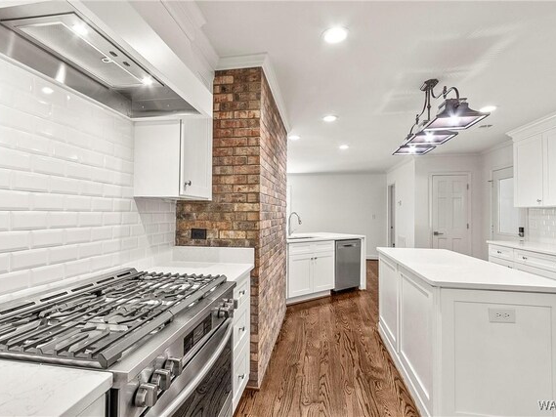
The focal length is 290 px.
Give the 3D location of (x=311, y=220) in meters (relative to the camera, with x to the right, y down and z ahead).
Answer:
(0.94, 0.34, 8.43)

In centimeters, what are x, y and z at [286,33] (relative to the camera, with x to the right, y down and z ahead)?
(5, -110, 185)

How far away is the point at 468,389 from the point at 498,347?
0.92 ft

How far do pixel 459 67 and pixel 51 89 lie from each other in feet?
8.78

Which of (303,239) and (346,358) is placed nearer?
(346,358)

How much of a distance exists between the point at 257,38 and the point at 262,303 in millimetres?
1818

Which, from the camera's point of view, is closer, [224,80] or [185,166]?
[185,166]

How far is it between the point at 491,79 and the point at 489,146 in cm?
307

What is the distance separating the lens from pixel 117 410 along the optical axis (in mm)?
680

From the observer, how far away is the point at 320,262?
4.36 meters

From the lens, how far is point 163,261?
207 centimetres

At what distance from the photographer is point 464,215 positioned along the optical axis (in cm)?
558

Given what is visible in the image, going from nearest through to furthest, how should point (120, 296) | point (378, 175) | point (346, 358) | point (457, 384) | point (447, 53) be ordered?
point (120, 296), point (457, 384), point (447, 53), point (346, 358), point (378, 175)

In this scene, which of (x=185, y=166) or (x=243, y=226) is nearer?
(x=185, y=166)

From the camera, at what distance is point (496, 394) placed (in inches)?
62.6

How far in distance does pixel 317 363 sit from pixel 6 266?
87.6 inches

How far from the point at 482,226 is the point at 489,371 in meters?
4.68

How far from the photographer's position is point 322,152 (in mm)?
5551

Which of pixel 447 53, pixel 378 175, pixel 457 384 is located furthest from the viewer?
pixel 378 175

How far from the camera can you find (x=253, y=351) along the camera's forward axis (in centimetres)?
208

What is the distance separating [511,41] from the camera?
1.97 m

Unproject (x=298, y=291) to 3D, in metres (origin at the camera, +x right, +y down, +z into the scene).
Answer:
(0.28, 1.15, 4.06)

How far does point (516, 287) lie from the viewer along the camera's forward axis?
1.56m
